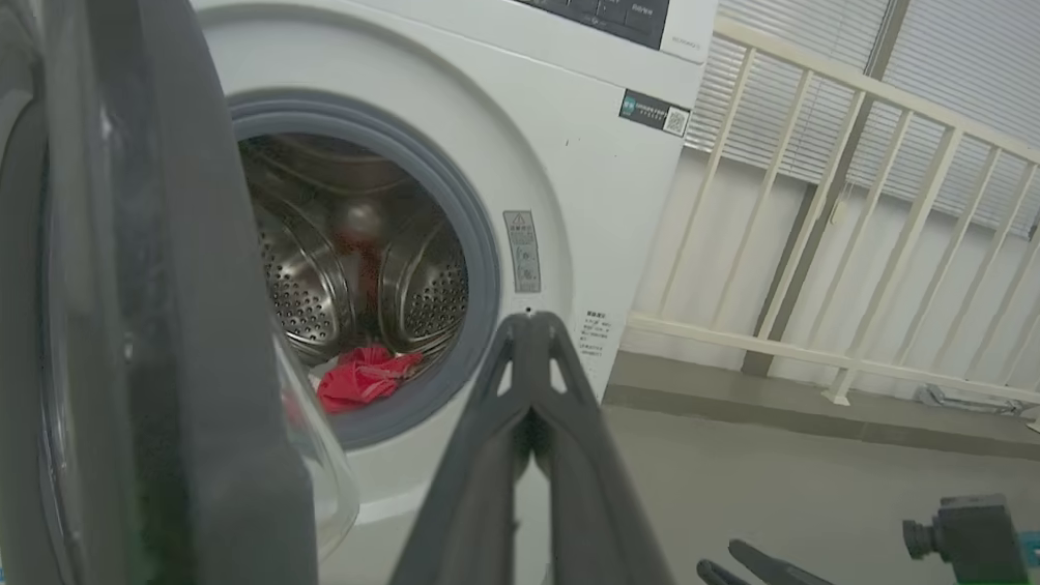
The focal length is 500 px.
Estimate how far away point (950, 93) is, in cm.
136.9
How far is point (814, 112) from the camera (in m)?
1.283
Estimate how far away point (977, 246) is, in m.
1.428
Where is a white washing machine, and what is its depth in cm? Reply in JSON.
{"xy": [454, 27], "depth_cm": 39.0}
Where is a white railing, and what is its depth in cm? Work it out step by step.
Location: (1024, 330)
Edges: (872, 374), (964, 117)
Size in pixels = √((964 − 872)² + (374 − 117)²) = 273 px
Real size ≈ 76.3 cm
Distance from the camera = focal length × real size ÷ size in pixels = 500 × 76.3 ÷ 273 = 139.7 cm
